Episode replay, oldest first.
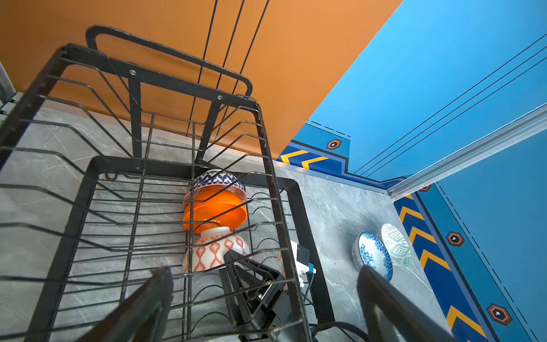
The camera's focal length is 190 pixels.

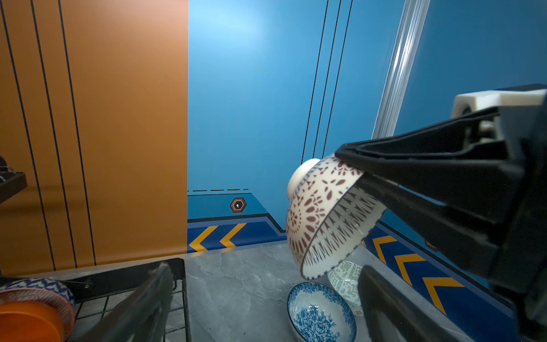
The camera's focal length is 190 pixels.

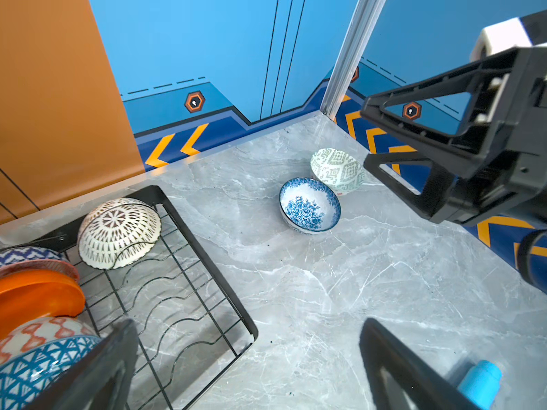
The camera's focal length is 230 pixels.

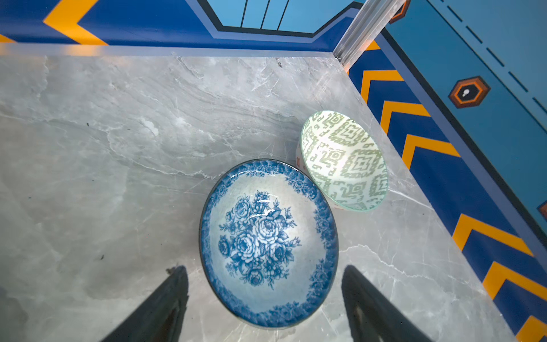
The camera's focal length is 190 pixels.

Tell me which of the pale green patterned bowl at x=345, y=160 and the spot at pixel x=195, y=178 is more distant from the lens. The pale green patterned bowl at x=345, y=160
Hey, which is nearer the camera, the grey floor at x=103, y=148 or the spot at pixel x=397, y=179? The grey floor at x=103, y=148
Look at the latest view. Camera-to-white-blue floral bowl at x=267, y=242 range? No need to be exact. Around 20 centimeters
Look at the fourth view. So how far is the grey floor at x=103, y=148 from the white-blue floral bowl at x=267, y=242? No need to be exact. Around 18 centimeters
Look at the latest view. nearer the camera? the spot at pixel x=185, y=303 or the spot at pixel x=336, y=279 The spot at pixel x=185, y=303
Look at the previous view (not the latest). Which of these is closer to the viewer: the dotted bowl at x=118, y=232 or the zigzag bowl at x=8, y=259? The zigzag bowl
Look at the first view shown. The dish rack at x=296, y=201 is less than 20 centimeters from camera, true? Nope
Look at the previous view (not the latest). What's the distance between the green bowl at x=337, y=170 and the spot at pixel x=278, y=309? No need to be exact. Around 33 centimeters
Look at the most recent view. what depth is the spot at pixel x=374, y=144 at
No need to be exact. Around 25 centimeters
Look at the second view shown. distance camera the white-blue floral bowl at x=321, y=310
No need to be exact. Around 38 centimeters
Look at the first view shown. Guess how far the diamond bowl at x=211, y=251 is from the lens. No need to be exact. Around 27 centimeters
